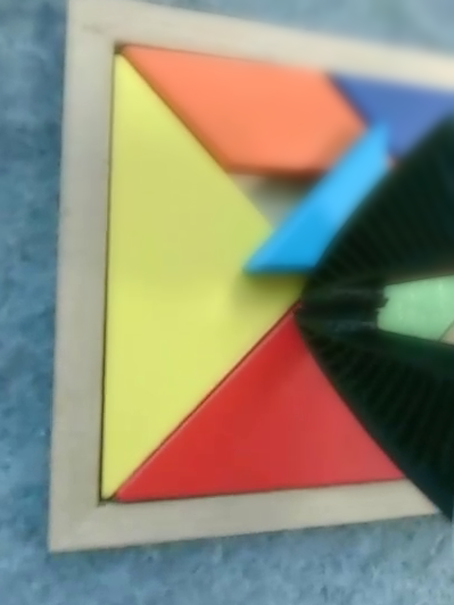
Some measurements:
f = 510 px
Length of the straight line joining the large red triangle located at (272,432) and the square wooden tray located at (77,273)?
About 2.3 in
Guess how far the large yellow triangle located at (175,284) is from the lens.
About 4.5 in
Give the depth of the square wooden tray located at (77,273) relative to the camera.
About 4.3 in
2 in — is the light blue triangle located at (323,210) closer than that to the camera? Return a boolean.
False
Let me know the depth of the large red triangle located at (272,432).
About 4.8 in
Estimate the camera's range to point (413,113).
About 5.2 in
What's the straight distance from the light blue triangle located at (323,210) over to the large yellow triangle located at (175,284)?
About 1.5 in
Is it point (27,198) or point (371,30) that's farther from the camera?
Point (371,30)
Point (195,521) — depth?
About 4.7 in
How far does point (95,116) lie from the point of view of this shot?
About 4.3 in
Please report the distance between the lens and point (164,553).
About 4.9 in
